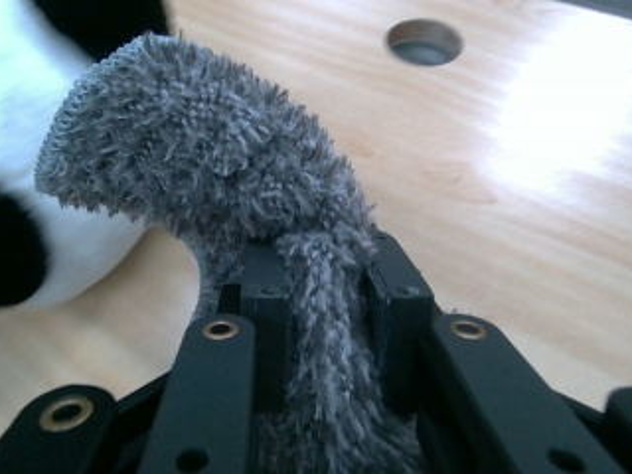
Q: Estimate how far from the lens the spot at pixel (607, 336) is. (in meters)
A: 0.190 meters
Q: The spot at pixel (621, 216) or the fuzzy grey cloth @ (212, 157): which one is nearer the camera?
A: the fuzzy grey cloth @ (212, 157)
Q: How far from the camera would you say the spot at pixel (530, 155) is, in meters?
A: 0.240 meters
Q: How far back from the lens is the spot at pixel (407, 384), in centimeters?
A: 8.0 centimeters
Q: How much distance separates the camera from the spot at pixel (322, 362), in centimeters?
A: 7.8 centimeters
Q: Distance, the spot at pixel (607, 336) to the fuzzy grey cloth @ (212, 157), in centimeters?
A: 18.6 centimeters
